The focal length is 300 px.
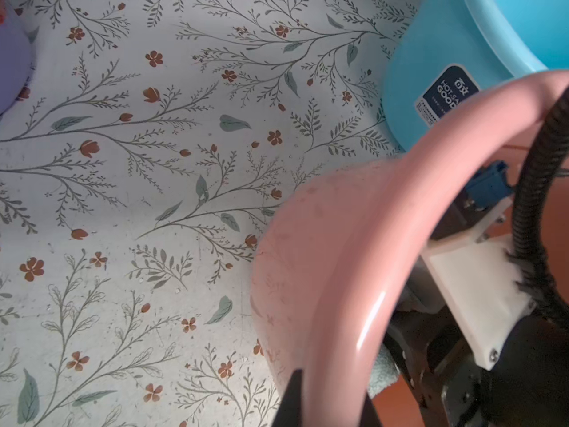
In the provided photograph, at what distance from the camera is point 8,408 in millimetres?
249

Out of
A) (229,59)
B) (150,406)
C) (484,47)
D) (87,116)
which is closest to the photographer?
(484,47)

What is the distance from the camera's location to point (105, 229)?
287 millimetres

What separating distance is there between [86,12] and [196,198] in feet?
0.688

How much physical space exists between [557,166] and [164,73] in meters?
0.344

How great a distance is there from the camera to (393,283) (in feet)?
0.210

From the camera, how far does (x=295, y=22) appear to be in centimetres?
37.2

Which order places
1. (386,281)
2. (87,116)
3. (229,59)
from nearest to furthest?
(386,281) < (87,116) < (229,59)

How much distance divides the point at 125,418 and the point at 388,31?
1.617ft

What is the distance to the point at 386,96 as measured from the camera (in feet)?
1.112

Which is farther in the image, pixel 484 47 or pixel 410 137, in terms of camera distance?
pixel 410 137

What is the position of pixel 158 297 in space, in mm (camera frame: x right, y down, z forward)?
(-108, 69, 280)

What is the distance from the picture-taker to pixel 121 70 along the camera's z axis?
1.057 feet

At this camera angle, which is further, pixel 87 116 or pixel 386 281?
pixel 87 116

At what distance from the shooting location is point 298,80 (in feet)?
1.162

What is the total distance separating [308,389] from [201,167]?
271 millimetres

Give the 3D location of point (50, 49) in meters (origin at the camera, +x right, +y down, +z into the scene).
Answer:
(-0.218, -0.146, 0.316)

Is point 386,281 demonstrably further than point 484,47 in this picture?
No

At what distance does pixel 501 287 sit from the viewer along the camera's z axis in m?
0.113

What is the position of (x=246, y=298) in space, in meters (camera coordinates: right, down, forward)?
(-0.034, 0.075, 0.290)

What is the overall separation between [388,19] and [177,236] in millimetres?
382

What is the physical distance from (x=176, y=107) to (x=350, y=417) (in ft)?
1.047

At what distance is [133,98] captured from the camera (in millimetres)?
318
